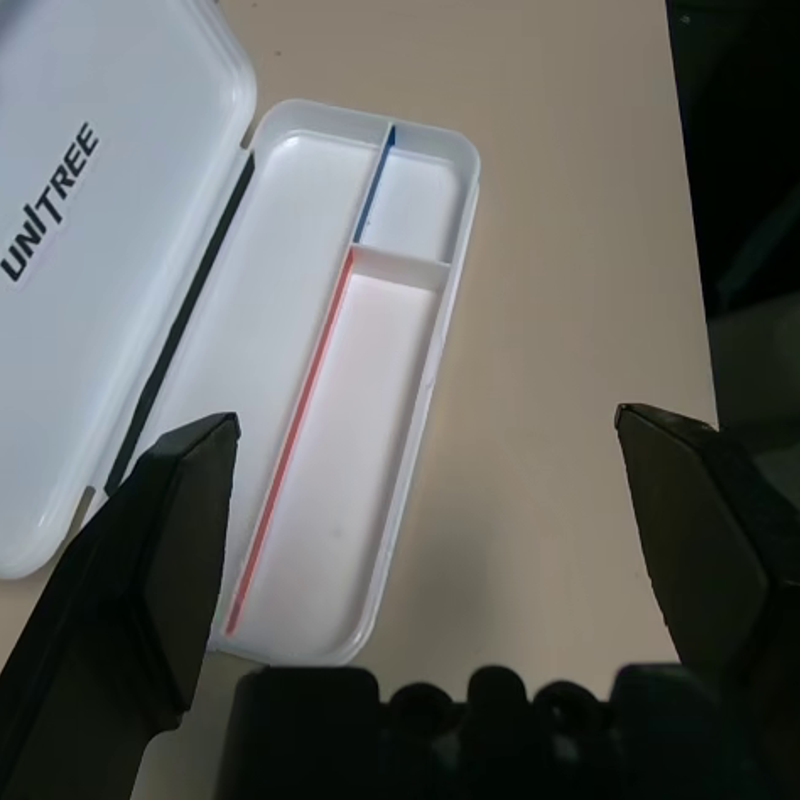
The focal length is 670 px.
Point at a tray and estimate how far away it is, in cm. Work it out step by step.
Position in the image: (345, 439)
Edge pixels: (175, 352), (426, 414)
Apparent span = √((426 - 175)² + (414 - 352)²) = 259 px
Physical span ≈ 8.5 cm
Depth = focal length · physical span / apparent span = 670 · 8.5 / 259 = 22.0 cm
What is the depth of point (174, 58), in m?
0.22
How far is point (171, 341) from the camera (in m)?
0.22
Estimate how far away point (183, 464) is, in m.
0.10
